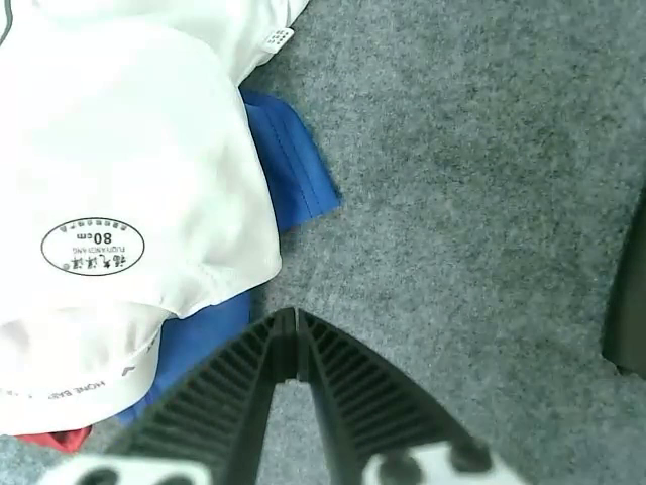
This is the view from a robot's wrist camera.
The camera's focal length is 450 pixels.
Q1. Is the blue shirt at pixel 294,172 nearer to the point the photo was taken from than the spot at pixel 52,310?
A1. No.

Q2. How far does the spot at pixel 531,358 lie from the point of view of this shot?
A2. 25.5 cm.

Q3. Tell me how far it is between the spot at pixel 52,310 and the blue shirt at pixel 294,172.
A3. 12.2 cm.

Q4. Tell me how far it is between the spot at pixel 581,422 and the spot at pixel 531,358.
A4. 4.9 cm.

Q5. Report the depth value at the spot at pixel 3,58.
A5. 15.0 cm.

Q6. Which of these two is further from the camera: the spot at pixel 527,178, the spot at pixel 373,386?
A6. The spot at pixel 527,178.

